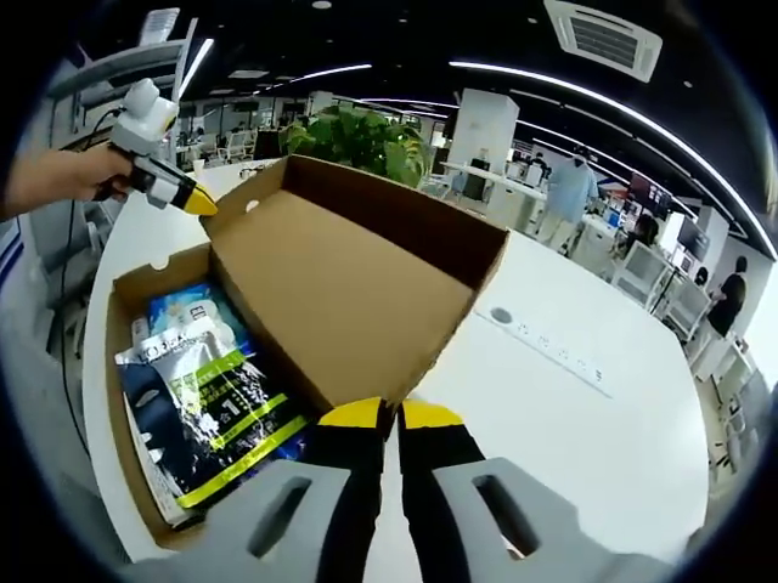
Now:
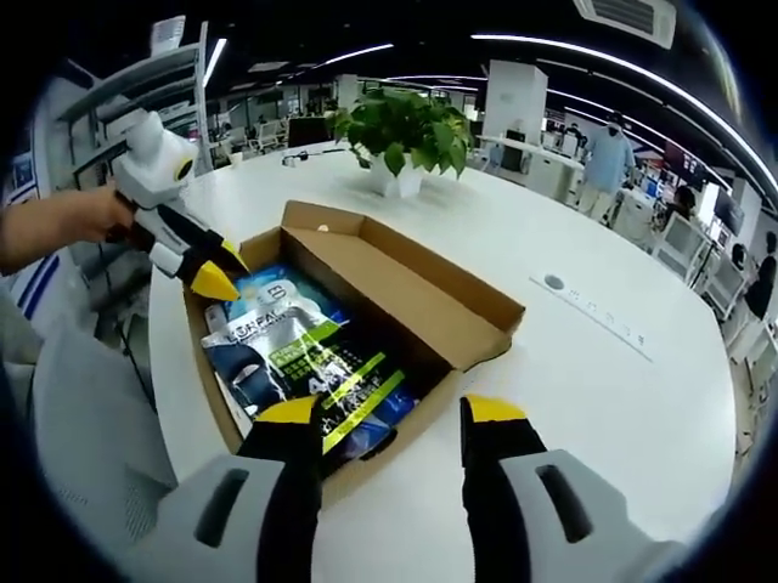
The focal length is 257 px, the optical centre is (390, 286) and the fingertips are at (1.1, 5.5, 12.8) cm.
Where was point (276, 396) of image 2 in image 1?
[170, 427]
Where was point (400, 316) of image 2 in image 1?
[297, 356]
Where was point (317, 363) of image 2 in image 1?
[214, 398]
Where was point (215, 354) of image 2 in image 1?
[126, 372]
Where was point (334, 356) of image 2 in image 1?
[233, 392]
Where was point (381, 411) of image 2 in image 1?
[272, 460]
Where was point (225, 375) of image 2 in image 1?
[130, 397]
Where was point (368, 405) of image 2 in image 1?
[259, 451]
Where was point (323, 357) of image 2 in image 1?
[221, 391]
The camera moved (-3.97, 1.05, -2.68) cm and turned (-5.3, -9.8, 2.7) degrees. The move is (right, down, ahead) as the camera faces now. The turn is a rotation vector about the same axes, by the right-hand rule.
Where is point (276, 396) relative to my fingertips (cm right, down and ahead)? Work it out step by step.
Same point in image 1: (170, 427)
Lens distortion: too large to triangulate
Depth ≈ 16.3 cm
Right of the camera ≈ -8.4 cm
Down from the camera ≈ 8.1 cm
From the fingertips = (right, down, depth) - fingertips = (-8.4, 8.1, 16.3) - (1.1, 5.5, 12.8) = (-9.5, 2.6, 3.5) cm
Between the fingers? no
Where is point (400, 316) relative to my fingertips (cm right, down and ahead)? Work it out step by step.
Same point in image 1: (297, 356)
Lens distortion: too large to triangulate
Depth ≈ 21.0 cm
Right of the camera = (x - centre x) · depth / focal length = (400 - 390) · 21.0 / 257 = 0.8 cm
Down from the camera = (y - centre y) · depth / focal length = (316 - 286) · 21.0 / 257 = 2.5 cm
From the fingertips = (right, down, depth) - fingertips = (0.8, 2.5, 21.0) - (1.1, 5.5, 12.8) = (-0.3, -3.0, 8.2) cm
Between the fingers? no
